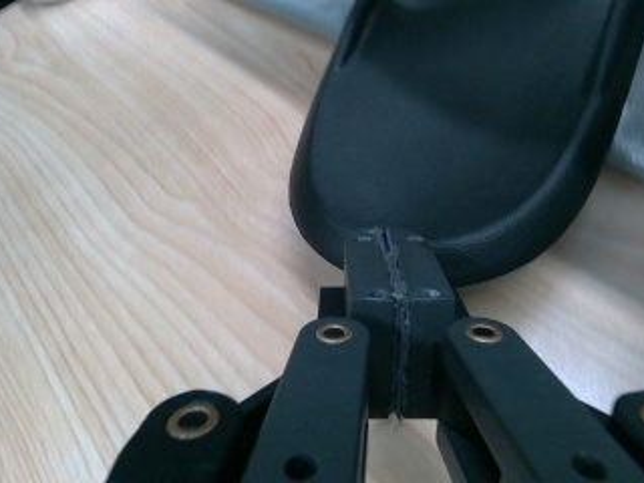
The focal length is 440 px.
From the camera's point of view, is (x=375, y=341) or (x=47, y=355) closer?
(x=375, y=341)

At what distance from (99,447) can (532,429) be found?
5.39 inches

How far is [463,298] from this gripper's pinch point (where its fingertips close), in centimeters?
3.7

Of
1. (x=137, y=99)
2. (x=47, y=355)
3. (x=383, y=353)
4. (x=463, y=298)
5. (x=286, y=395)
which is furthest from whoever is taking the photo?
(x=137, y=99)

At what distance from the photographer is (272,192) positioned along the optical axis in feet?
0.587

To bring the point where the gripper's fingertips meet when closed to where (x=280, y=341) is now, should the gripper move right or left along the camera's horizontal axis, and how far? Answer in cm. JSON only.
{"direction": "left", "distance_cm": 2.9}

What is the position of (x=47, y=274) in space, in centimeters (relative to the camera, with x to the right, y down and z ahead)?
(-11.4, 1.4, 18.8)

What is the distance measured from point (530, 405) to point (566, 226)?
58 millimetres

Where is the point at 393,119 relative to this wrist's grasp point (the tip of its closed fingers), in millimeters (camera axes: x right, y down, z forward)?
(5, -42, 14)

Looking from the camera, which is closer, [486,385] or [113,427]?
[486,385]

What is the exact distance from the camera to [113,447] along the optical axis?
0.457ft

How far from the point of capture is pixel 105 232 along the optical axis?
0.192 metres

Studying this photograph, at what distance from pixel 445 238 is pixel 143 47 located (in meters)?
0.253

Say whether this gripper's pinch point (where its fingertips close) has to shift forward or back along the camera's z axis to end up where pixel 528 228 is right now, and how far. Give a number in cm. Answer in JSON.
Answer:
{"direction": "back", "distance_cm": 2.0}

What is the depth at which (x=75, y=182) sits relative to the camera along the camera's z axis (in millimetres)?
217

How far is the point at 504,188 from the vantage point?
9.5 cm

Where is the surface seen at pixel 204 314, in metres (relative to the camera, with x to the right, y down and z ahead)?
(-0.041, 0.026, 0.156)

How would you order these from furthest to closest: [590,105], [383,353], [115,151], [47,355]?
[115,151] → [47,355] → [590,105] → [383,353]

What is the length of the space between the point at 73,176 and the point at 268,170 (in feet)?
0.342

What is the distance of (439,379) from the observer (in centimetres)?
7.7

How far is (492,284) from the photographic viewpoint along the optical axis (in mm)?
134

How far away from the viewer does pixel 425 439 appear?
11.3 centimetres

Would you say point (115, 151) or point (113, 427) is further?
point (115, 151)

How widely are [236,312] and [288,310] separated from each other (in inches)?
0.75

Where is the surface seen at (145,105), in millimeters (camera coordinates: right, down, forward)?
(-93, -72, 237)

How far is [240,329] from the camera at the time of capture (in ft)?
0.490

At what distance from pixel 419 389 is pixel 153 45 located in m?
0.269
